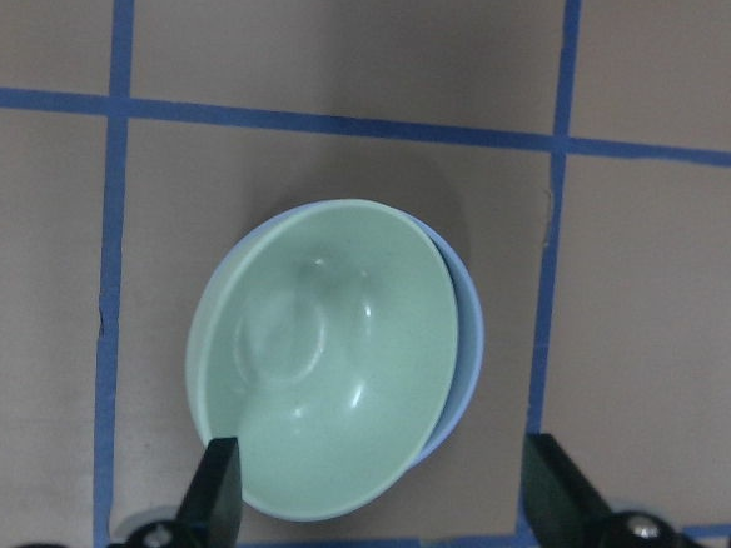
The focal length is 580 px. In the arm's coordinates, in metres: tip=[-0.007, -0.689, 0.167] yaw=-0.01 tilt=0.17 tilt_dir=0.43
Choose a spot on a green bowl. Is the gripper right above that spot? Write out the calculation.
Green bowl: pixel (321, 350)
Spot straight below the gripper: (315, 346)
Offset right in the picture ≈ 0.003 m
Offset up in the picture ≈ -0.003 m
Picture right, in the arm's axes = (cos(yaw), sin(yaw)) = (cos(-0.01), sin(-0.01)) = (1.000, -0.010)
Picture up, in the arm's axes = (-sin(yaw), cos(yaw)) = (0.010, 1.000)
Move = offset right · picture right + offset up · picture up = 0.003 · (1.000, -0.010) + (-0.003) · (0.010, 1.000) = (0.003, -0.003) m
Target = tip + move = (-0.007, -0.689) + (0.003, -0.003) = (-0.004, -0.692) m
Length of the move = √(0.003² + (-0.003)²) = 0.004 m
Lined up (within 0.02 m)? 0.004 < 0.02, so yes
